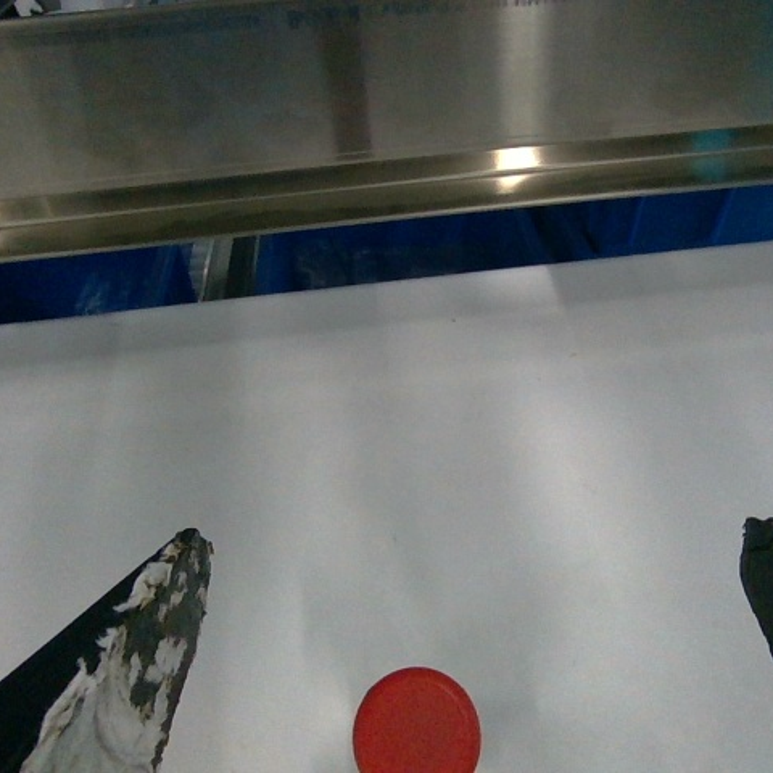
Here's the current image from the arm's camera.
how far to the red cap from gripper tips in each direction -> left 1.0 centimetres, down 10.7 centimetres, forward 3.9 centimetres
